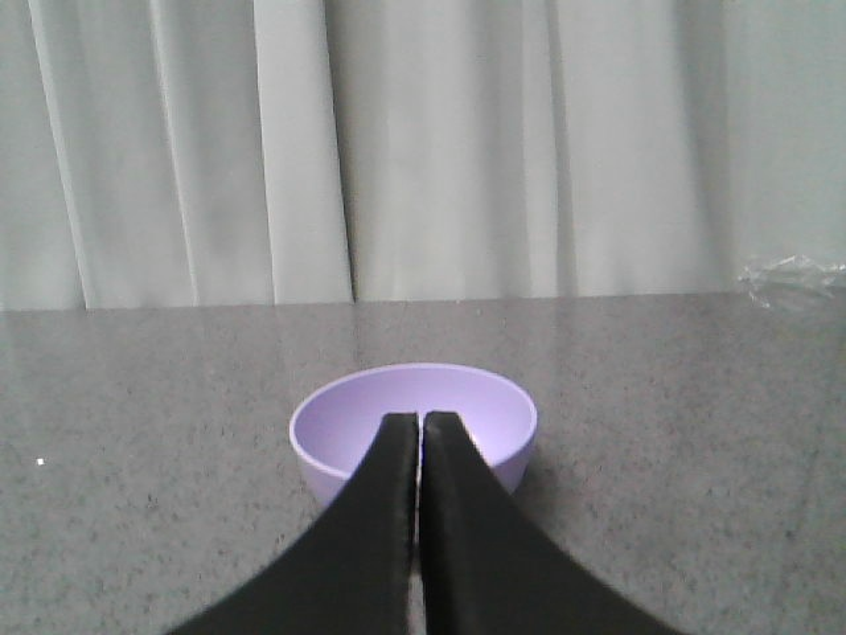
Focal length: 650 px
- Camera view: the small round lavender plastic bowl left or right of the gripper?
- The small round lavender plastic bowl lies to the gripper's left.
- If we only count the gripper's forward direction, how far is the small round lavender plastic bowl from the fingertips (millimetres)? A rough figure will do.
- Depth-wise, along the approach, the small round lavender plastic bowl lies in front of the fingers by 233 mm.
